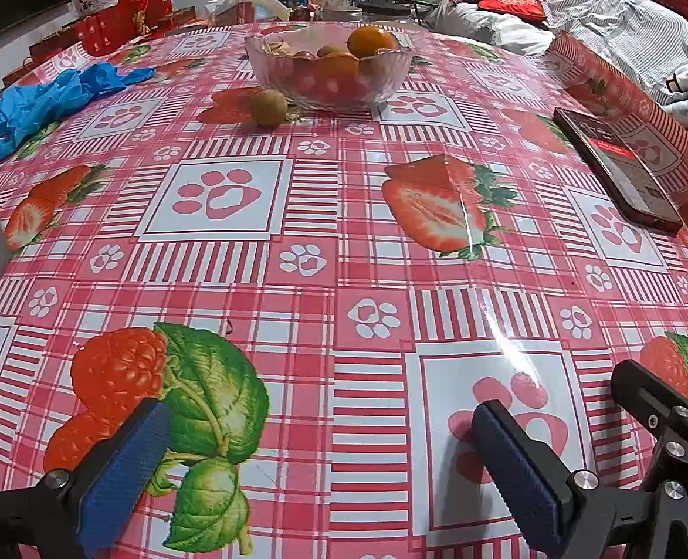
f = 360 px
How far away does point (163, 132) sit from the point where this was shot?
Answer: Its depth is about 8.8 inches.
What's the camera's distance to point (156, 285)?
Answer: About 5.5 inches from the camera.
How far away does point (318, 405) sit from the point where this was shot?
Answer: Depth: 4.5 inches.
Which lies at the greater depth: point (277, 203) or point (45, 397)?
Answer: Point (277, 203).
Along the viewing direction, how far away is point (33, 229)?
Answer: It's 6.4 inches away.
Tell me the distance between the camera and point (261, 266).
Answer: Its depth is about 5.9 inches.
